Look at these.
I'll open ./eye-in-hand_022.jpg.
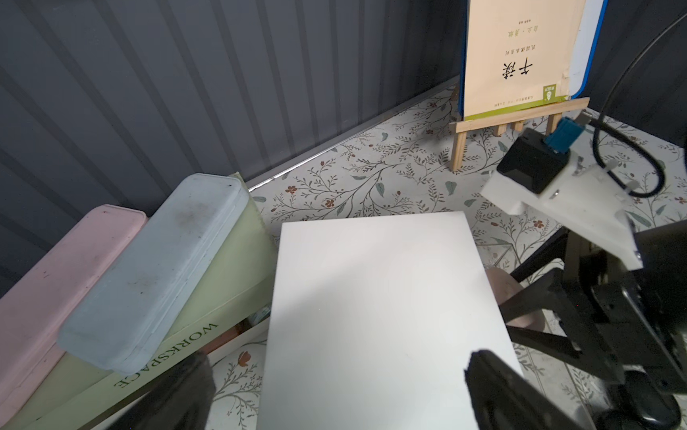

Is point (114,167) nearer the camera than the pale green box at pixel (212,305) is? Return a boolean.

false

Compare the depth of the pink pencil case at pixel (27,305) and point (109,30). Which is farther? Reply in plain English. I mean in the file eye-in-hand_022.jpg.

Point (109,30) is the more distant one.

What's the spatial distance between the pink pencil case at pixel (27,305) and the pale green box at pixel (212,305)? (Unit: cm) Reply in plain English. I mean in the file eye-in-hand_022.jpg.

About 16.8 centimetres apart.

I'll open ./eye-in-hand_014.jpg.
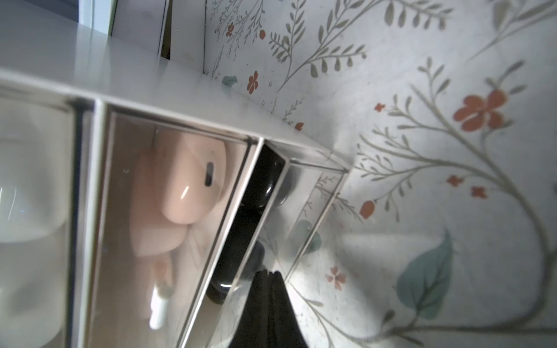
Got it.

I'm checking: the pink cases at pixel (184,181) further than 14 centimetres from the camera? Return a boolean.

false

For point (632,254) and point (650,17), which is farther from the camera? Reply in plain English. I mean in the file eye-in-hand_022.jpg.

Point (650,17) is the farther one.

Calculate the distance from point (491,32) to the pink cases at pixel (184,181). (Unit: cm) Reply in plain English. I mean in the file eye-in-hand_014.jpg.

They're about 11.6 centimetres apart.

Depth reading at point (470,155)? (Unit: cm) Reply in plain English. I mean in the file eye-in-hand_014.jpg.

I'd say 6.8 centimetres.

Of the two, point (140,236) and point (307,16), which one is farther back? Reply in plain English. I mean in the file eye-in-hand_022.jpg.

Point (307,16).

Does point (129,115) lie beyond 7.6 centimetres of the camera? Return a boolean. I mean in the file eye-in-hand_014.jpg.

false

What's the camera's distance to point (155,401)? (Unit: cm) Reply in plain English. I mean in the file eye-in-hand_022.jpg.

Around 7.0 centimetres.

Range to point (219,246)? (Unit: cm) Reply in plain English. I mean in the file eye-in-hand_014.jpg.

About 9.0 centimetres from the camera.

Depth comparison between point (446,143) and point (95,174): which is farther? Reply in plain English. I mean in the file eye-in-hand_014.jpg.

Point (446,143) lies farther out.

